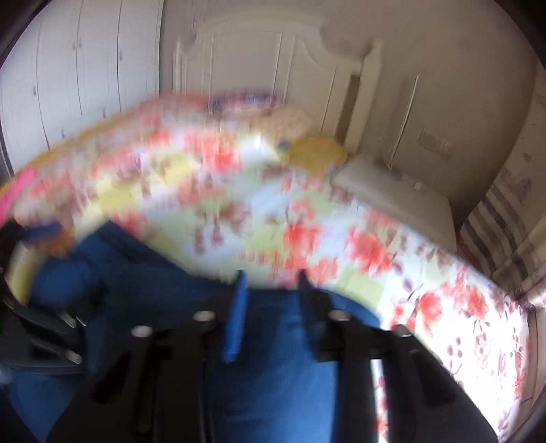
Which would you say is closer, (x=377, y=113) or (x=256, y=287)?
(x=256, y=287)

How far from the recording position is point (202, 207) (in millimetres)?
292

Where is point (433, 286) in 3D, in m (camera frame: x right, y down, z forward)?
(0.227, 0.087, 0.224)

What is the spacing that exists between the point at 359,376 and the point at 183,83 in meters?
1.90

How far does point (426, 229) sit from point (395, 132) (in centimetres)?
49.1

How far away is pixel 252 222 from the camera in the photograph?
0.921 ft

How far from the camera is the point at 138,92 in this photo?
1424 mm

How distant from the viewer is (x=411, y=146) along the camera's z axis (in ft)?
2.51

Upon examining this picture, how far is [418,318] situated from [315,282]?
14.1cm

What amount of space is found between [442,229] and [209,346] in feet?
2.65

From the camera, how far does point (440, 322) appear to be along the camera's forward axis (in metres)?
0.18

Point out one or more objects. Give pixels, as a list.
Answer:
- jacket (273, 374)

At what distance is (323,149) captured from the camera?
2.770ft

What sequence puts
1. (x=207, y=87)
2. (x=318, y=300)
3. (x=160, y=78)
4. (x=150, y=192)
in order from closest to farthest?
(x=318, y=300) → (x=150, y=192) → (x=207, y=87) → (x=160, y=78)

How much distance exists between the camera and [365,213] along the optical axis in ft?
1.06

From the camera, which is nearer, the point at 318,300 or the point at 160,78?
the point at 318,300

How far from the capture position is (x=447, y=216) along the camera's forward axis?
63.5 cm

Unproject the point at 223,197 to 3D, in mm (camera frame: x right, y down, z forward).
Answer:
(-74, -41, 312)
